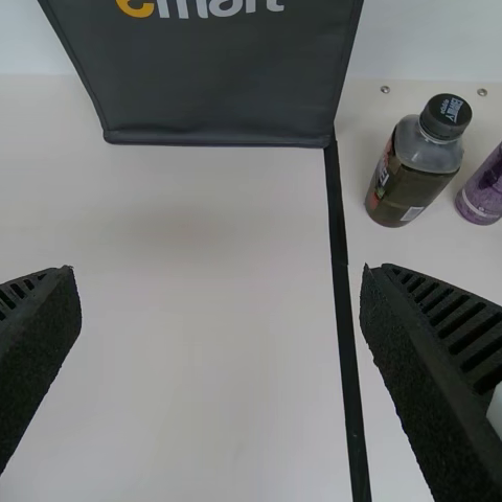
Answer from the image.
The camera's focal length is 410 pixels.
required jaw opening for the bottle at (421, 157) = 6.8 cm
